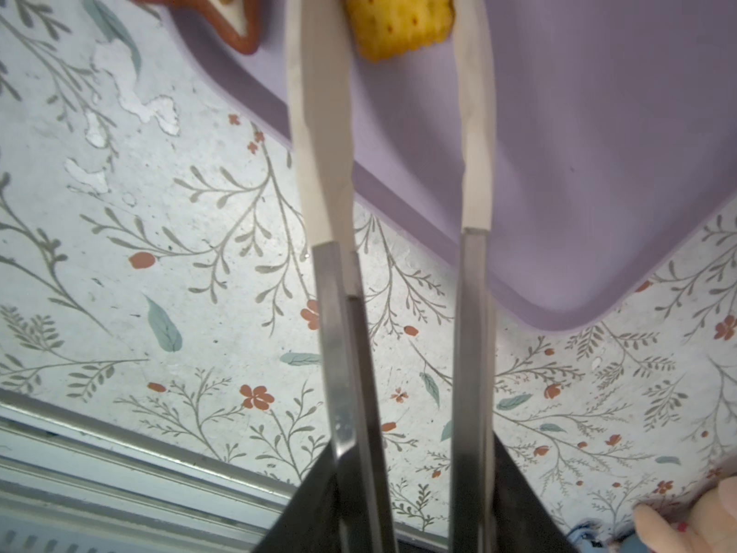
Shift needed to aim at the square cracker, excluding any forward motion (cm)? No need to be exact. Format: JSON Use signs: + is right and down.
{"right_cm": -1, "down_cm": -11}
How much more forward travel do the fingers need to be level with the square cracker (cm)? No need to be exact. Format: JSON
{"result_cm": 6}
